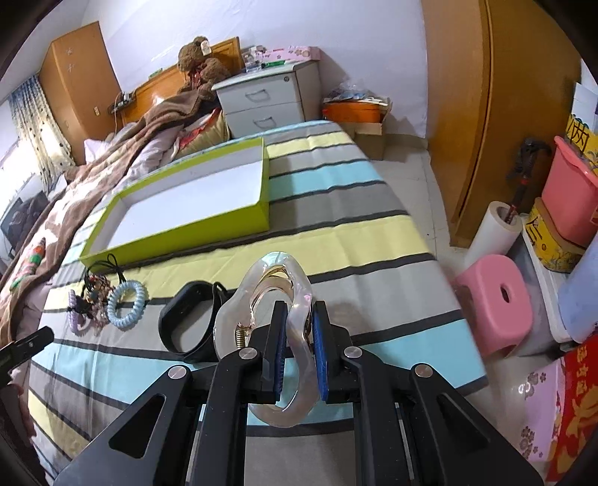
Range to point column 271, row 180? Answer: Roughly 26.6 centimeters.
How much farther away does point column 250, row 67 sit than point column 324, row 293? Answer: Around 71.1 centimeters deeper.
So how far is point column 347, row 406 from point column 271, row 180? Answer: The distance is about 24.2 centimeters.
